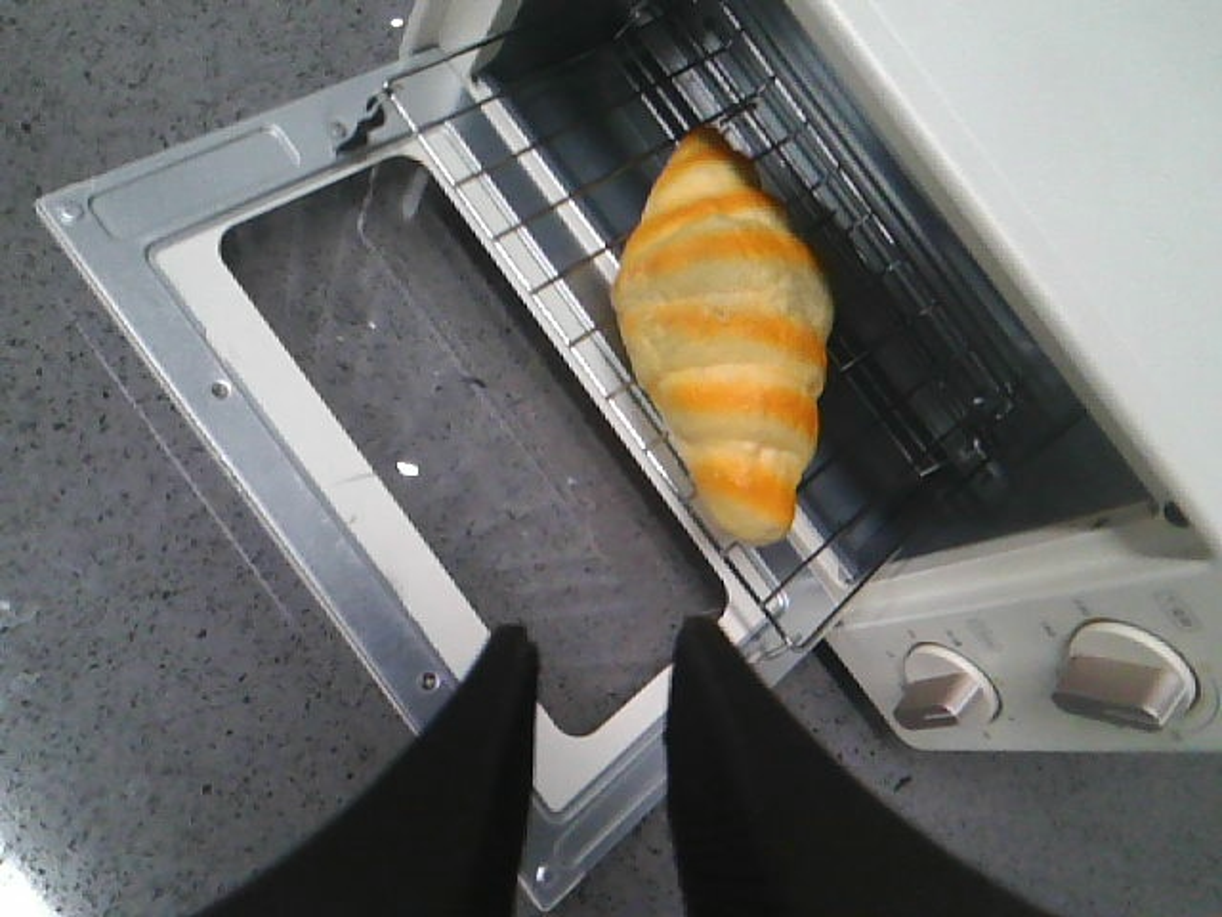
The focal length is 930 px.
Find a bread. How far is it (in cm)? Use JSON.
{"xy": [718, 295], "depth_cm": 30.1}
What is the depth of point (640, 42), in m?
0.432
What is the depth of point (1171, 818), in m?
0.485
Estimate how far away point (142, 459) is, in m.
0.325
